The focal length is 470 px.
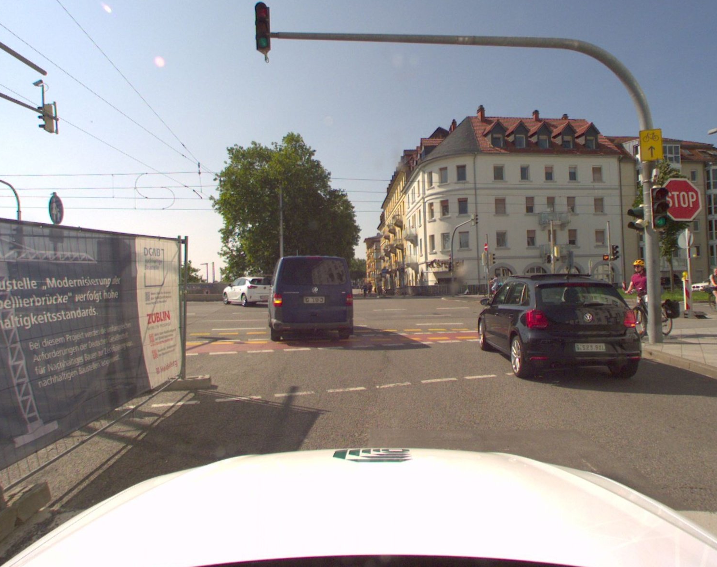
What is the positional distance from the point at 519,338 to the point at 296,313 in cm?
496

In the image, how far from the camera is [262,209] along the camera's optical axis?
43.2 m

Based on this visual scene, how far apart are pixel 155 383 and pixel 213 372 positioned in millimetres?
1910

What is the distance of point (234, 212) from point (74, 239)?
41.1m

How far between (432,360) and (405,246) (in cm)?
6050

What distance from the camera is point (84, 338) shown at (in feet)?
13.6

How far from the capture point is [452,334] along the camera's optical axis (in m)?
11.8

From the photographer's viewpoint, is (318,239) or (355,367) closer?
(355,367)

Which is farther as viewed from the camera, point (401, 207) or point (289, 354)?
point (401, 207)

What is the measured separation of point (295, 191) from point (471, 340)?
1396 inches

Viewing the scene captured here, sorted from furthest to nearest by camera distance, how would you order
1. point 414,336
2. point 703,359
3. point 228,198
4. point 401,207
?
point 401,207 → point 228,198 → point 414,336 → point 703,359

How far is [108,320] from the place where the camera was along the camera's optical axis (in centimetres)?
461

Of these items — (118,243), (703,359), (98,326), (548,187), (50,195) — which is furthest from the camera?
(548,187)

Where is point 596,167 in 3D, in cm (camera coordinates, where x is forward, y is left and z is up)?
(4932, -2541, 1231)

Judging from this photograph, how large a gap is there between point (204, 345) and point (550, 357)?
700 centimetres

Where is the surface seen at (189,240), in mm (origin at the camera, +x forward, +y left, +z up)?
(6427, 2327, 579)

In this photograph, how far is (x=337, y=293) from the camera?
10115 millimetres

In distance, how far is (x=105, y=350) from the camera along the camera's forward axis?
4450 millimetres

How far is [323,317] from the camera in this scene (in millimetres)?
10019

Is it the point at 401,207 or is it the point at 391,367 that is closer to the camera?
the point at 391,367

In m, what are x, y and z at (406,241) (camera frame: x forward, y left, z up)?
(67.09, -6.84, 5.95)

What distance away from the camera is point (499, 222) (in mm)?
47513

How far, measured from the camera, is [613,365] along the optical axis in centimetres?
672
